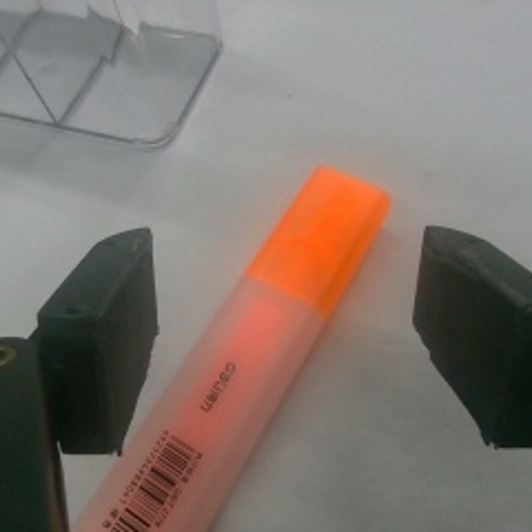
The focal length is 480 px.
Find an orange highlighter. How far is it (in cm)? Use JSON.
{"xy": [165, 486], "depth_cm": 10.0}
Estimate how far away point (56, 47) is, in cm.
19.0
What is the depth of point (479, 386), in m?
0.08
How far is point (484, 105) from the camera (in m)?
0.16
